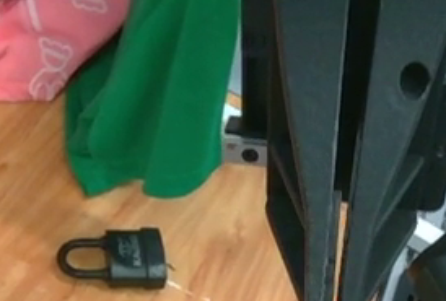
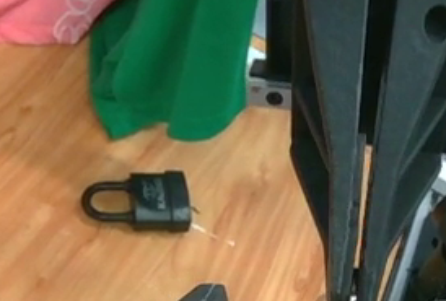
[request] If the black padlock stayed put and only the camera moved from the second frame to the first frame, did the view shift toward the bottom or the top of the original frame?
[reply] The top
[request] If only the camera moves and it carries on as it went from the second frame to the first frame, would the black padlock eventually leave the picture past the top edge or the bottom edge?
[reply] The bottom edge
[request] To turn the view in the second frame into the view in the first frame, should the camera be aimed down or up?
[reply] Up
